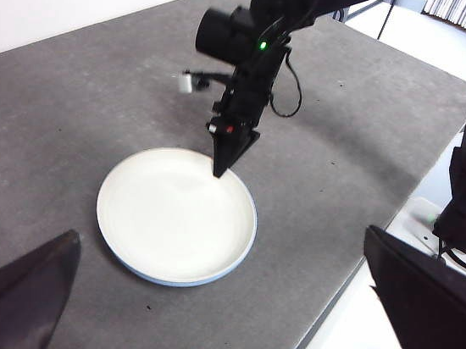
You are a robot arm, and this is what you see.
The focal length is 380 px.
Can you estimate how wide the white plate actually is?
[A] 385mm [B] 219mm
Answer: B
